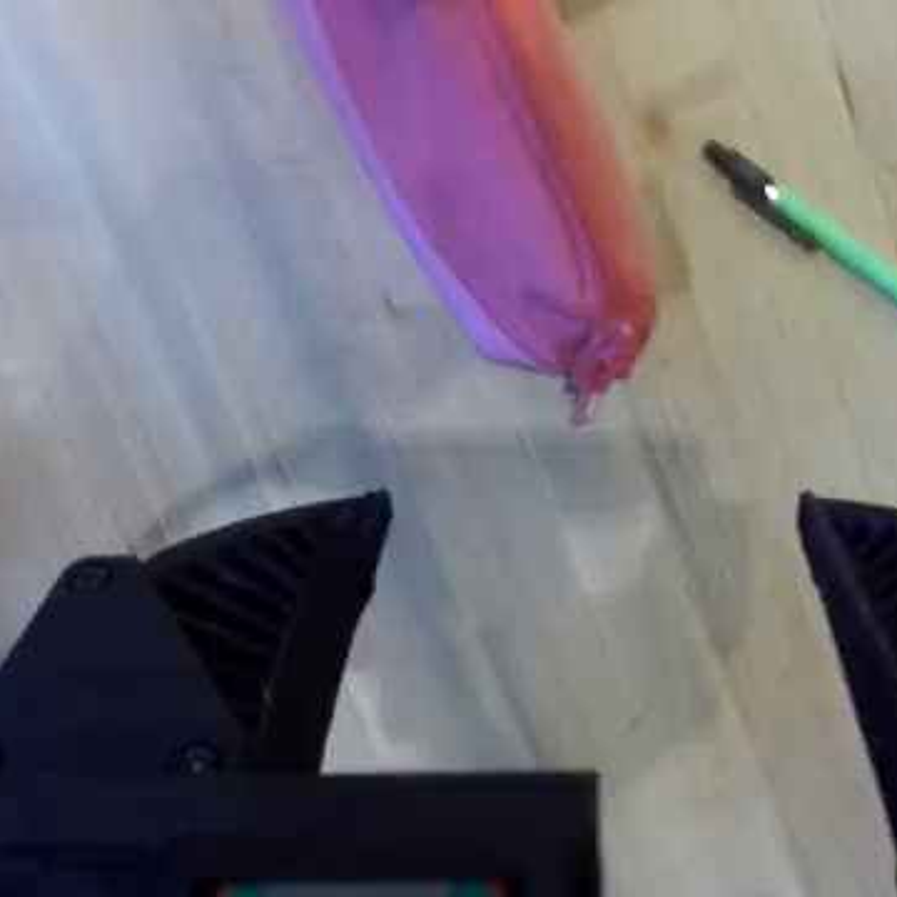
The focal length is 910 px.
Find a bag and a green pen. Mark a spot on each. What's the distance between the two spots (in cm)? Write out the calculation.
Bag: at (479, 175), depth ≈ 28.8 cm
Green pen: at (848, 247), depth ≈ 38.6 cm
Difference in the image plane ≈ 14.5 cm
Depth difference = 38.6 - 28.8 = 9.8 cm
Straight-line distance = √(difference in the image plane² + depth difference²) = √(14.5² + 9.8²) = 17.5 cm
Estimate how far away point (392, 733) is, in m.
0.37
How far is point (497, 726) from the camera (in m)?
0.38
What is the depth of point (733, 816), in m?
0.40
